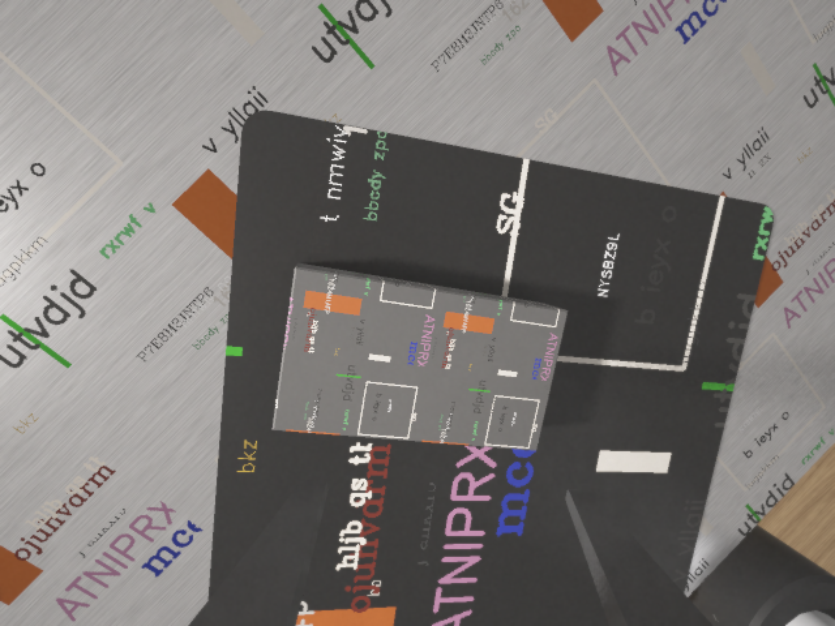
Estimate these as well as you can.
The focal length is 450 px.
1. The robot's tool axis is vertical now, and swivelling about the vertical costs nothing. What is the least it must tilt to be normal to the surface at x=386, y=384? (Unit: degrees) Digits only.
0
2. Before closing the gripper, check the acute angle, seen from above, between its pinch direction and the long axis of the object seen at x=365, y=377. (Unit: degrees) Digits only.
8
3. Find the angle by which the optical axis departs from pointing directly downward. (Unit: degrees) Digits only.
15
